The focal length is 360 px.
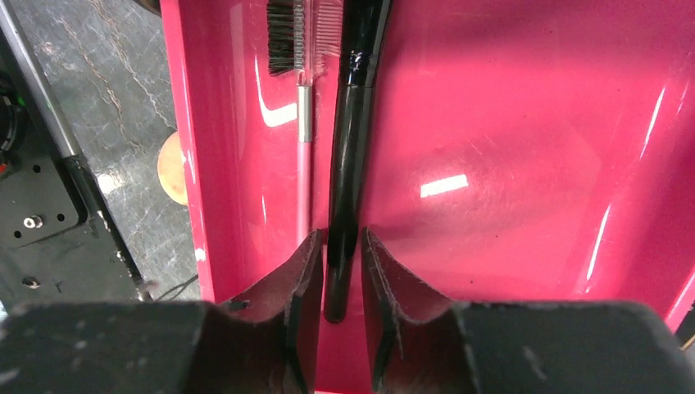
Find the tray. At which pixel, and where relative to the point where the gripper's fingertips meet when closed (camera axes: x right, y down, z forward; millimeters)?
[508,164], offset (63, -29, -15)

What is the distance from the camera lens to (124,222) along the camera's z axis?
0.279 m

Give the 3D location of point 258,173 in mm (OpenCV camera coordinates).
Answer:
(-35, -10, 141)

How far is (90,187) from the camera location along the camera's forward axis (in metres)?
0.276

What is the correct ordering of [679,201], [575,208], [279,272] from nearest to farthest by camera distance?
[279,272] < [679,201] < [575,208]

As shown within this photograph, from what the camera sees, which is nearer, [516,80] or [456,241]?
[516,80]

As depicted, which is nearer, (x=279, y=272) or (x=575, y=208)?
(x=279, y=272)

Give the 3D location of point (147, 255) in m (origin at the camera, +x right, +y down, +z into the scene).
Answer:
(-0.158, 0.046, 0.282)

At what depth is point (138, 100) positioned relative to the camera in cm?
26.3

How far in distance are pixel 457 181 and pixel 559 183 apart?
39 millimetres

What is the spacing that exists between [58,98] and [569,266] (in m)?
0.351

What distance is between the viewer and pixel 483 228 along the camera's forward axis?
0.146 metres

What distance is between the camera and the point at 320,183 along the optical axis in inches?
5.52

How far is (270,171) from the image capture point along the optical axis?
141 mm

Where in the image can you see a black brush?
(347, 157)

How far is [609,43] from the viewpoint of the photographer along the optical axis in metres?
0.115

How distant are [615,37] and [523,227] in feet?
0.238

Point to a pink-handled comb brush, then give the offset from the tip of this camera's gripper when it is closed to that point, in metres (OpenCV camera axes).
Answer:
(302,164), offset (-0.015, -0.030, -0.014)

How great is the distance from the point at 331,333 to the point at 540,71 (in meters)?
0.134

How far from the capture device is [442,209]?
0.473ft
